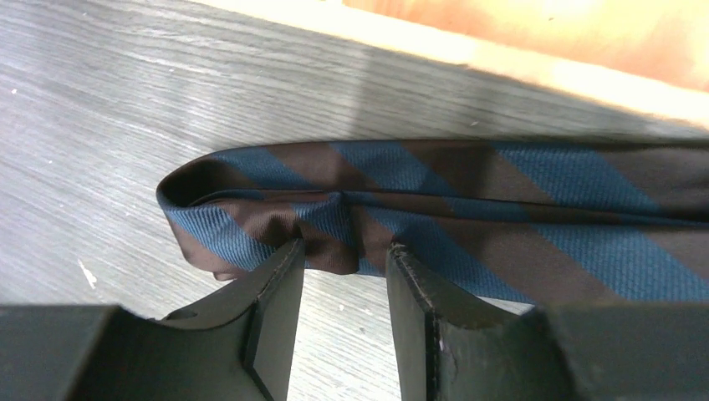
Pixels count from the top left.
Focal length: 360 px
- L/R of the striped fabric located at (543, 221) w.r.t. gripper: right
